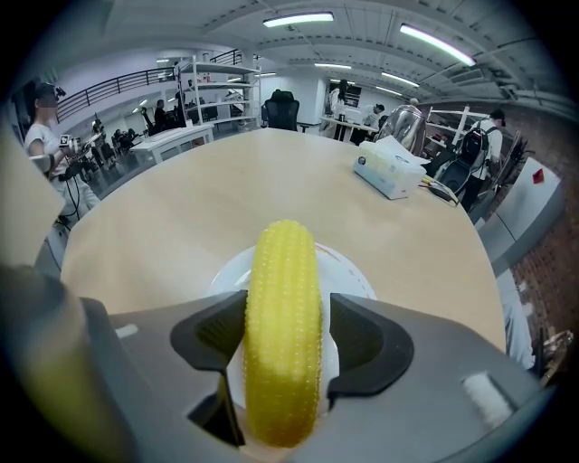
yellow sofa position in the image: Not visible.
the spot at 365,151 distance to camera: 10.0 inches.
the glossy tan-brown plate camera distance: Not found.
small white plate pixel: 352,273
